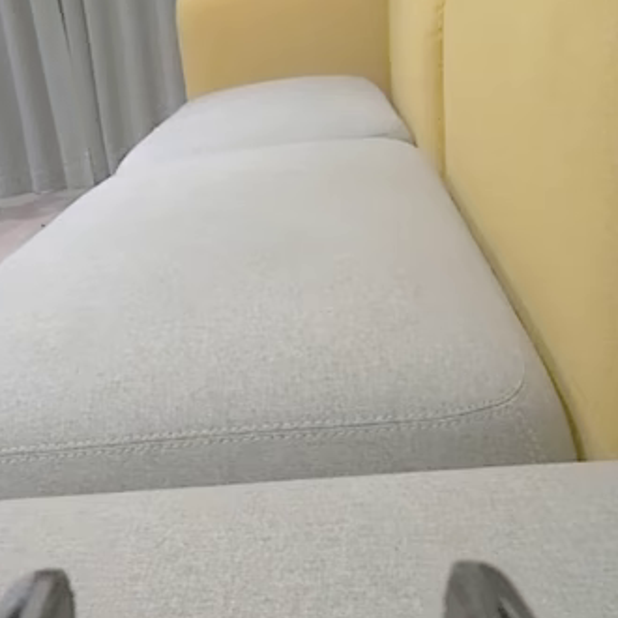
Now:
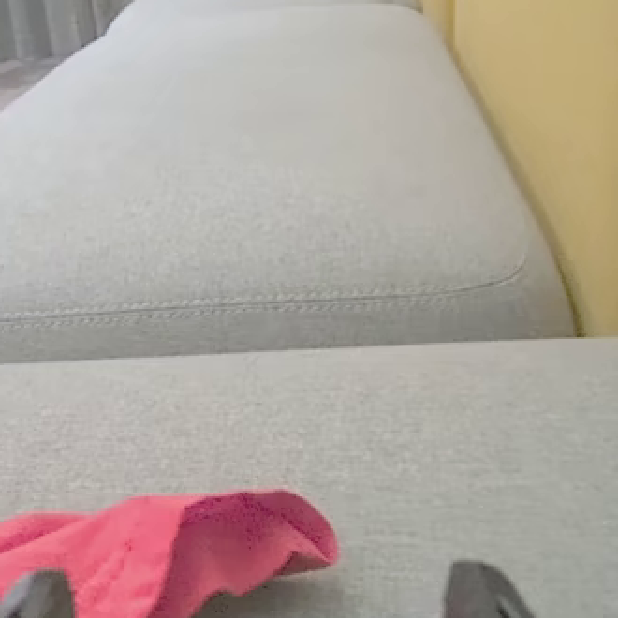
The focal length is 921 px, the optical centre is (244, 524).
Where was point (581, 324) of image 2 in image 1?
[580, 444]
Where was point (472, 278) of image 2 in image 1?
[471, 402]
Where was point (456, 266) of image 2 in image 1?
[454, 392]
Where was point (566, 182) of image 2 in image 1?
[558, 307]
